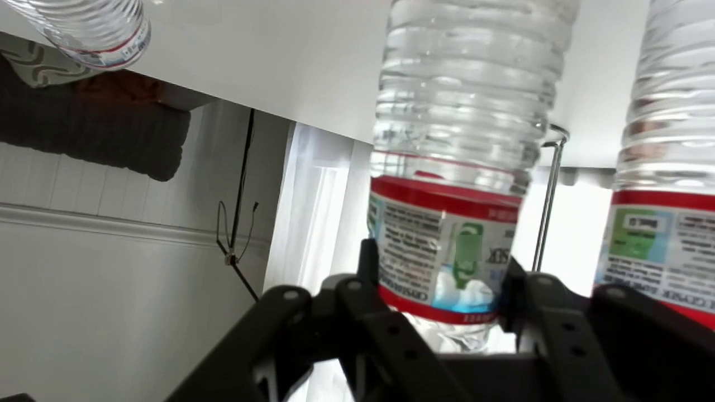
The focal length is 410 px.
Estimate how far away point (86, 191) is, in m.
1.753
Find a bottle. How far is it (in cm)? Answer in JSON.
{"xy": [472, 62], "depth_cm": 12.4}
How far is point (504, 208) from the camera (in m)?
0.129
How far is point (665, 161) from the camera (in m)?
0.140
